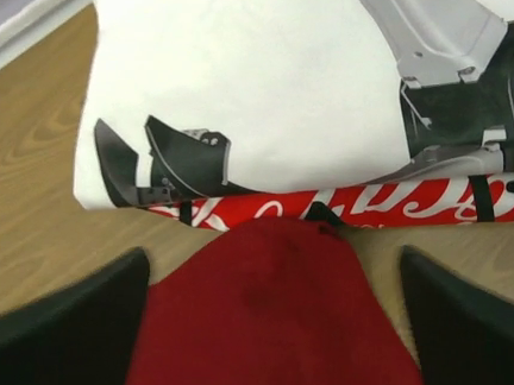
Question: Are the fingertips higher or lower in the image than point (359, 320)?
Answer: higher

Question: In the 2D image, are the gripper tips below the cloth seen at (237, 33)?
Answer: yes

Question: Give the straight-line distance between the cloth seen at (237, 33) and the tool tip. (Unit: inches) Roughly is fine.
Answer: 5

